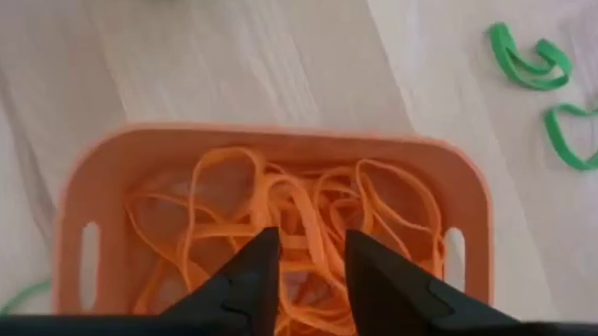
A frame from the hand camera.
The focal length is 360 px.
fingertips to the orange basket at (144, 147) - 8.0 centimetres
